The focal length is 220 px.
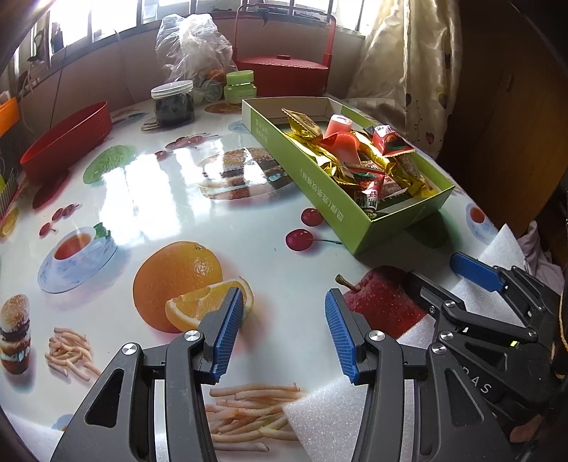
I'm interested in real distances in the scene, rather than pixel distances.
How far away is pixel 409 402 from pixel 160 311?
0.164 meters

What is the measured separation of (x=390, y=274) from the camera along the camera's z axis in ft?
0.487

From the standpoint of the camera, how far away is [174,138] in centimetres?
24.5

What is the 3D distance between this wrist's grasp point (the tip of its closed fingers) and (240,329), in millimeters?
33

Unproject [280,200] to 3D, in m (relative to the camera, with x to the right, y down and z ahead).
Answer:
(-0.001, -0.032, 0.183)

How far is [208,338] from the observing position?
2.95 inches

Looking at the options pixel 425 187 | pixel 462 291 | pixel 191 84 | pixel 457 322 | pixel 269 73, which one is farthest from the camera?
pixel 269 73

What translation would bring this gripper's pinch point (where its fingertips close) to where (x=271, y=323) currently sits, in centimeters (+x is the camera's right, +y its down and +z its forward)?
(-0.6, 1.5, -1.0)

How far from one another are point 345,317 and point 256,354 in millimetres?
55

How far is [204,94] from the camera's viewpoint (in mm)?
328

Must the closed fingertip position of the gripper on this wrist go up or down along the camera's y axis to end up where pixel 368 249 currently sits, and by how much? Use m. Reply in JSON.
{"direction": "up", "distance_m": 0.026}

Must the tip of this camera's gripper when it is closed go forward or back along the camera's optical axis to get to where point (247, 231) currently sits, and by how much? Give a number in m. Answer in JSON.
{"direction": "forward", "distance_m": 0.029}

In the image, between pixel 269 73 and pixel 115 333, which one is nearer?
pixel 115 333

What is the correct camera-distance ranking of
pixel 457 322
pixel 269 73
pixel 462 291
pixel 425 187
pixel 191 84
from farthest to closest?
pixel 269 73 → pixel 191 84 → pixel 425 187 → pixel 462 291 → pixel 457 322

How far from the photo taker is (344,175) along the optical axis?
0.159 metres

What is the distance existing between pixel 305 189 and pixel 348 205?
56 mm

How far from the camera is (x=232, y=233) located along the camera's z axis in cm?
15.7

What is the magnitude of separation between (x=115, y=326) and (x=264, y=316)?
0.100m

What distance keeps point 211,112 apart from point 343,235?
1.006 ft

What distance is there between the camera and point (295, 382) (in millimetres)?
101

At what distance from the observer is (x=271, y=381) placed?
3.95 inches

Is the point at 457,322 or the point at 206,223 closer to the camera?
the point at 457,322

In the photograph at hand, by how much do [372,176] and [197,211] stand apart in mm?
150

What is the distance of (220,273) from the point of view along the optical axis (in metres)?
0.137

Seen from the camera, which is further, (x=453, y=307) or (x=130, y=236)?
(x=130, y=236)

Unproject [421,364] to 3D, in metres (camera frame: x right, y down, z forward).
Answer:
(0.053, 0.048, 0.060)

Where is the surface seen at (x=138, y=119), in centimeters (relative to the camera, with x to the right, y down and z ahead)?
(-26.9, -22.2, 29.9)
